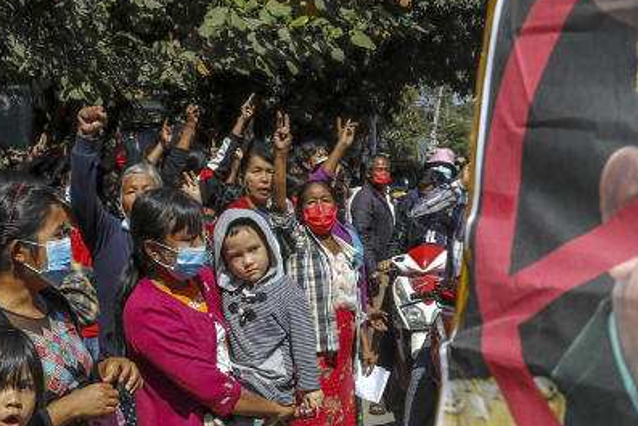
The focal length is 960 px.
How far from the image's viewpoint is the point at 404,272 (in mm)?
5663

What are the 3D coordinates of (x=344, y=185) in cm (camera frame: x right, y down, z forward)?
(27, -28, 1046)

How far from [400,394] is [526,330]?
552cm

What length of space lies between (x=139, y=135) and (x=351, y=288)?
139 inches

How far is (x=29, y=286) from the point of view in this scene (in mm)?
2704

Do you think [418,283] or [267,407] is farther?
[418,283]

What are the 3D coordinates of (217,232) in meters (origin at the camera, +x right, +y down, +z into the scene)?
(-0.38, 0.07, 3.58)

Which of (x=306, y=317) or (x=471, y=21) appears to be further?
(x=471, y=21)

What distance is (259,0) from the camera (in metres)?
7.54

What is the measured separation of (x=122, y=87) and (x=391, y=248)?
7.23ft

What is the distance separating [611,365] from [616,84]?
1.27ft

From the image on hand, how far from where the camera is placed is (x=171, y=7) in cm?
763

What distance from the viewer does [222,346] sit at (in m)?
3.32

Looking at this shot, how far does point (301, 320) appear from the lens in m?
3.49

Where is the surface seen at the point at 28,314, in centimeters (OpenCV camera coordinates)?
(-81, 28, 263)

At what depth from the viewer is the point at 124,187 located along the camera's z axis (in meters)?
4.62

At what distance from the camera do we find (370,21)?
343 inches

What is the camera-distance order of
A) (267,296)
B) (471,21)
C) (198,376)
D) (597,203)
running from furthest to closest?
(471,21), (267,296), (198,376), (597,203)

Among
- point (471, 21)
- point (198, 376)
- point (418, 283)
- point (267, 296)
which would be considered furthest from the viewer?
point (471, 21)

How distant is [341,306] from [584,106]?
3826mm

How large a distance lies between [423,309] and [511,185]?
418cm

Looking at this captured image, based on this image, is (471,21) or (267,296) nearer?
(267,296)

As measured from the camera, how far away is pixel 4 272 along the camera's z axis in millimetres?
2666
